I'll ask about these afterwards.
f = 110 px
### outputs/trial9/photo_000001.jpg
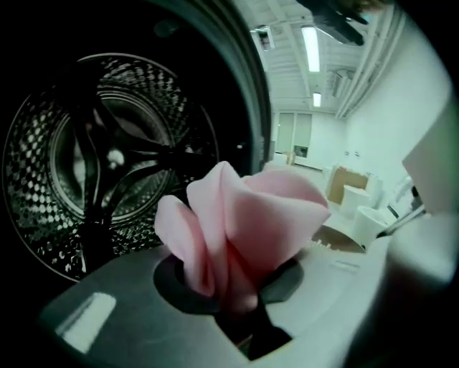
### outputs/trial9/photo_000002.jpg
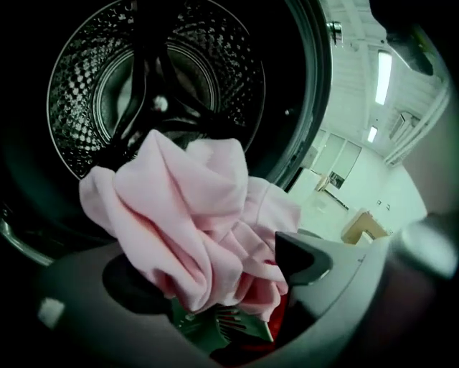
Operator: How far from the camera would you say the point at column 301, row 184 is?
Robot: 254.1 cm
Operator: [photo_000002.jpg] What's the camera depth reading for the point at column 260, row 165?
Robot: 19.9 cm
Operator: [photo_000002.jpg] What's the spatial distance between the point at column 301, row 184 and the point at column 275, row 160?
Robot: 302.3 cm
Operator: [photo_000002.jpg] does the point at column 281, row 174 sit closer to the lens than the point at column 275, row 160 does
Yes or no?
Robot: no
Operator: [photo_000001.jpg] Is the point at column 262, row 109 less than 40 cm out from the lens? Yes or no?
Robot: yes
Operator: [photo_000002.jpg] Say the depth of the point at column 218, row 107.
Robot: 46.1 cm
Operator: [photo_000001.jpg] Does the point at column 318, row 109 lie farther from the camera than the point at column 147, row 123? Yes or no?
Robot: yes
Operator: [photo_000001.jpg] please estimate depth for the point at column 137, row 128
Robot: 33.0 cm
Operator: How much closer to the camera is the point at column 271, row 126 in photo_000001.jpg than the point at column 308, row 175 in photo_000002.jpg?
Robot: 220.0 cm
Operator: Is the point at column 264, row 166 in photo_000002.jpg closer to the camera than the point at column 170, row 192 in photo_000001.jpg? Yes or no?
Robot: yes
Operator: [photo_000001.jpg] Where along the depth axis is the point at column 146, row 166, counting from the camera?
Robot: 41.2 cm
